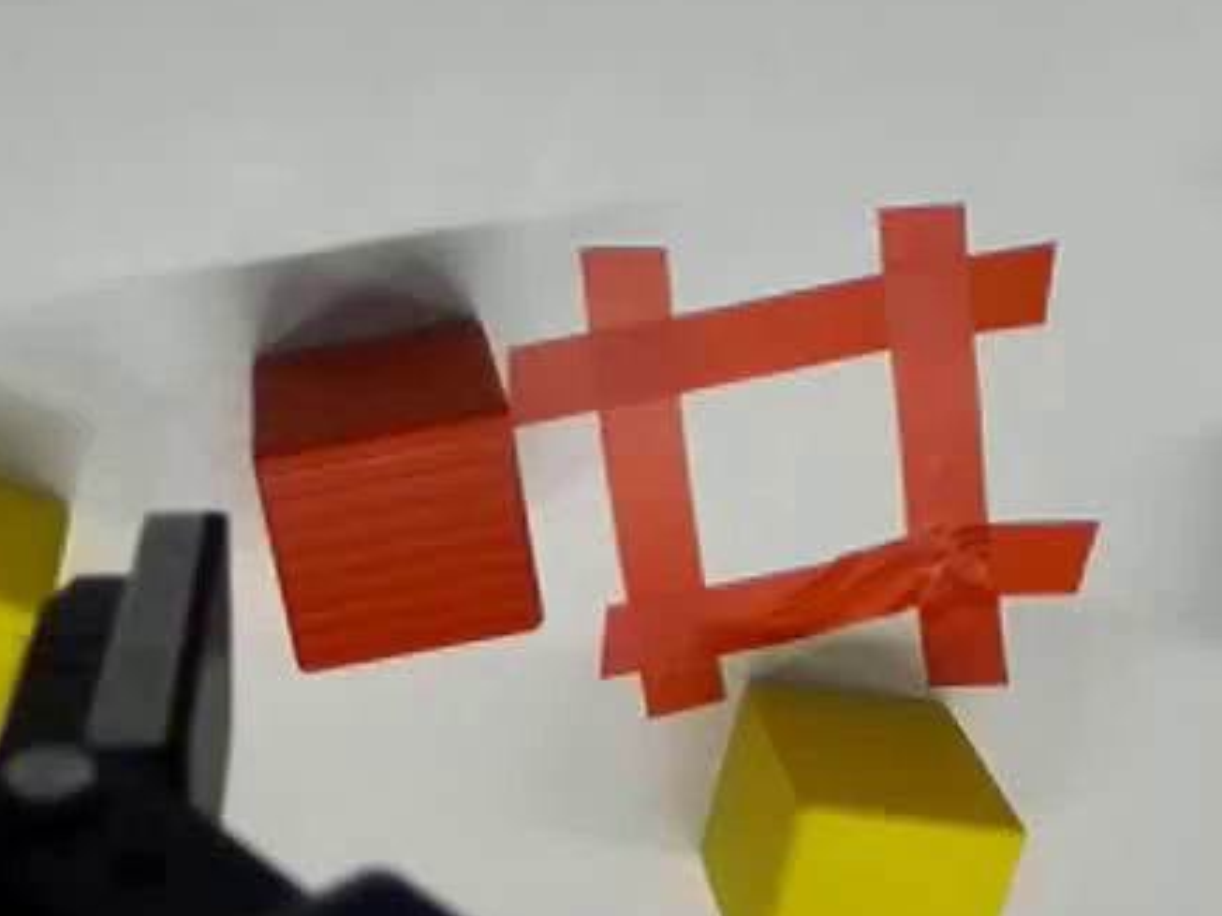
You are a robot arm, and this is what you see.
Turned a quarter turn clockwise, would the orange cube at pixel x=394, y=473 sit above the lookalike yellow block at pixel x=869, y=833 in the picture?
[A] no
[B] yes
[B] yes
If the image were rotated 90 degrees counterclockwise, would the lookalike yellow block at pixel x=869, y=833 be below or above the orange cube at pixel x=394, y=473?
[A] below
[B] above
[B] above
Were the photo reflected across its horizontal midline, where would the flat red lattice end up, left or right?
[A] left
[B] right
[B] right
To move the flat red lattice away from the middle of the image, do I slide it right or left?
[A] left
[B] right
[B] right
